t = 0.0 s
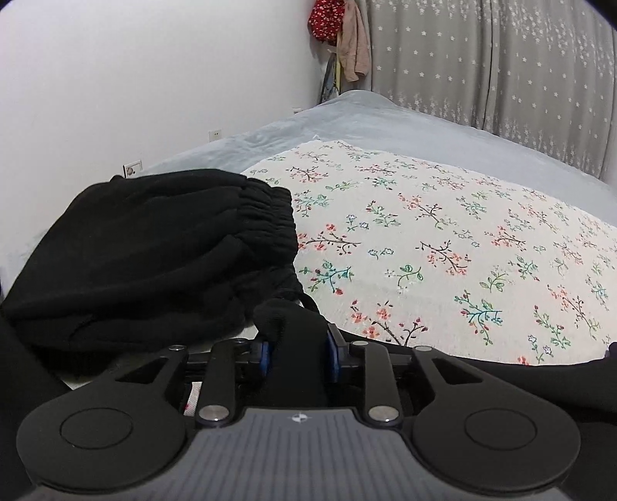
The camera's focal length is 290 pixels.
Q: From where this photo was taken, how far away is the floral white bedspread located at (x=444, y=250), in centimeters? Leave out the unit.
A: 23.7
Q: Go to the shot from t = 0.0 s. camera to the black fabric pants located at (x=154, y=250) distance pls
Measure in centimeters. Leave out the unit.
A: 14.5
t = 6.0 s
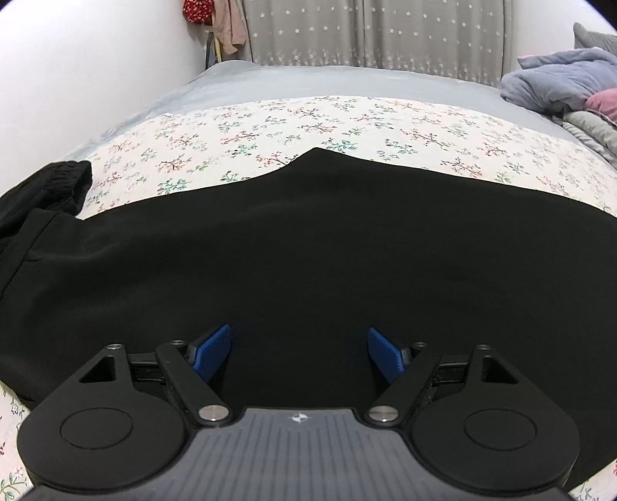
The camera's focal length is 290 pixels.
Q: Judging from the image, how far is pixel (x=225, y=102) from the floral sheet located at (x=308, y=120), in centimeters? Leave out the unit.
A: 29.4
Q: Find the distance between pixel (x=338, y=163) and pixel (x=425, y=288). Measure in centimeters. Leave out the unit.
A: 14.1
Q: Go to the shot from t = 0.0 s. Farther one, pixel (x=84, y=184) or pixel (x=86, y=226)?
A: pixel (x=84, y=184)
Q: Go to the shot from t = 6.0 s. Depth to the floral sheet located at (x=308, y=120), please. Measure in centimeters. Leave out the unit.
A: 40.2
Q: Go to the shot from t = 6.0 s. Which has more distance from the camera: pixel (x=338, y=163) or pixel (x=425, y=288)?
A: pixel (x=338, y=163)
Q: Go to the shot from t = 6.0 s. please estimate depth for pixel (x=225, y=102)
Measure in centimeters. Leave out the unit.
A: 56.7
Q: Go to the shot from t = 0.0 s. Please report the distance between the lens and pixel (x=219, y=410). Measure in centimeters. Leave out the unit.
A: 6.0
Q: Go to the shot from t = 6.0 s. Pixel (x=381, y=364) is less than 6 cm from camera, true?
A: no
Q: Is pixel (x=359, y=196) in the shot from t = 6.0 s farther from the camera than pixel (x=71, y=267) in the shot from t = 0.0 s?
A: yes
